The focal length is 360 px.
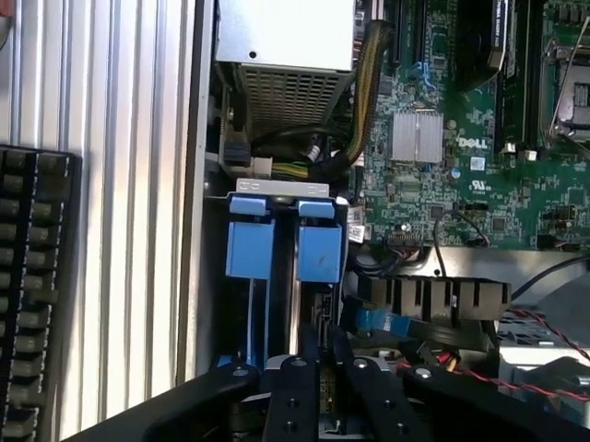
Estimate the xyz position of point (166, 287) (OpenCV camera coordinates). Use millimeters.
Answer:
(-117, 57, 332)

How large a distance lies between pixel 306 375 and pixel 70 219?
28.8 centimetres

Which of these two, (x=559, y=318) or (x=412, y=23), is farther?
(x=412, y=23)

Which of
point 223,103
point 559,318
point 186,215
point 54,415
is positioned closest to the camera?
point 186,215

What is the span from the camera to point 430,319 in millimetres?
242

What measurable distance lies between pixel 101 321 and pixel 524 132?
1.311 ft

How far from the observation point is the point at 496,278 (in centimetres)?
33.7

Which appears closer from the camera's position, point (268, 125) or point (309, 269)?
point (309, 269)

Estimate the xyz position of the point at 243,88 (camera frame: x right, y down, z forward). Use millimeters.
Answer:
(-27, -73, 193)

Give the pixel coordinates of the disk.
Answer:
[320,253]

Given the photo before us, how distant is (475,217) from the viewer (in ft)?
1.058

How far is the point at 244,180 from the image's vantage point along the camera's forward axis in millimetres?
172

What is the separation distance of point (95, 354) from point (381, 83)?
0.352 metres

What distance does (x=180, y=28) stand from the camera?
0.331 meters

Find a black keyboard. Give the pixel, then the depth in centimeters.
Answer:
(32, 295), 29.0 centimeters

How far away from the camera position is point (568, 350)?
24.2 centimetres

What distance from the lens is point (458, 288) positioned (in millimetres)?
246

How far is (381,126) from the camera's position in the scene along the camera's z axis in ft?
1.038

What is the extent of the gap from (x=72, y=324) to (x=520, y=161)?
428mm
